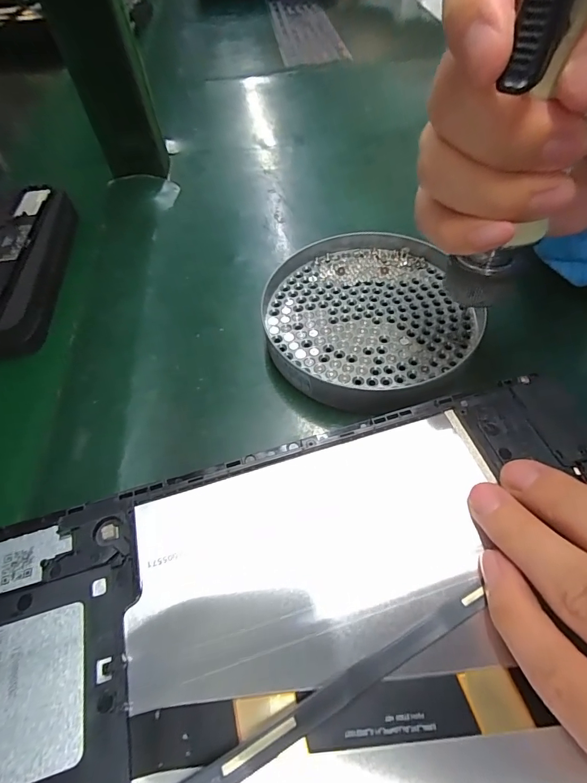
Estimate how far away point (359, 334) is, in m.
0.21
